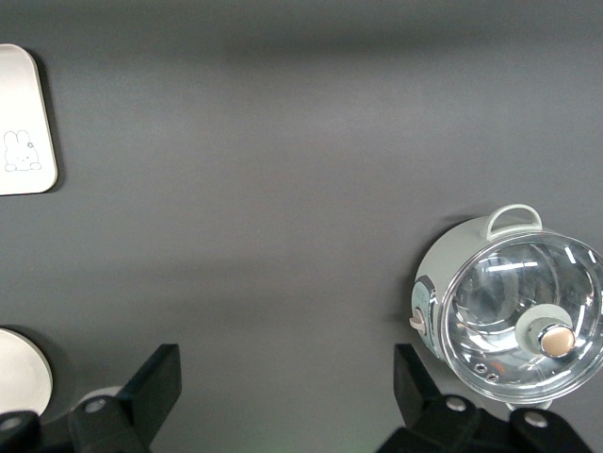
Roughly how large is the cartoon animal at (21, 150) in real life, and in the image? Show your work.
True size ≈ 6.2 cm
Endpoints: (20, 130), (23, 170)
Size in the image = √((23 − 20)² + (170 − 130)²) = 40 px
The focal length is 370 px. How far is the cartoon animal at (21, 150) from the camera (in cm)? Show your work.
Distance from the camera = focal length × true size / size in the image = 370 × 6.2 / 40 = 57.4 cm
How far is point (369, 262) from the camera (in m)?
0.61
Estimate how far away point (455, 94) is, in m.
0.56
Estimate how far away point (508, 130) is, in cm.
56.8
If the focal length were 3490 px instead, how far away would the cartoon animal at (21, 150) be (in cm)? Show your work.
Distance from the camera = focal length × true size / size in the image = 3490 × 6.2 / 40 = 541.0 cm
